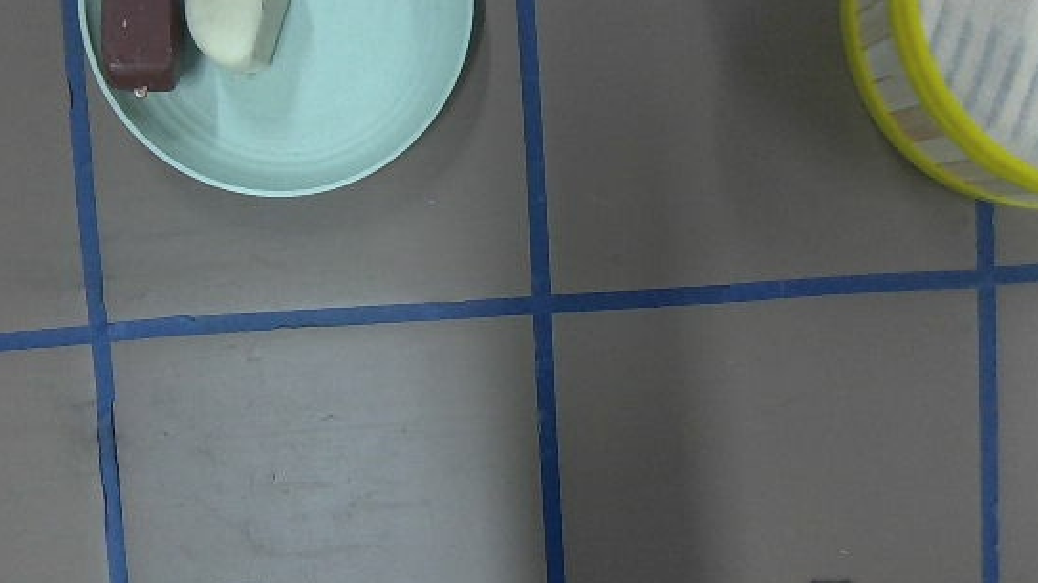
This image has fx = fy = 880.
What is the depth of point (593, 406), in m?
0.482
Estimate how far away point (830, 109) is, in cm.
47.1
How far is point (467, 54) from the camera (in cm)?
45.3
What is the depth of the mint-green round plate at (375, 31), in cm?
44.7
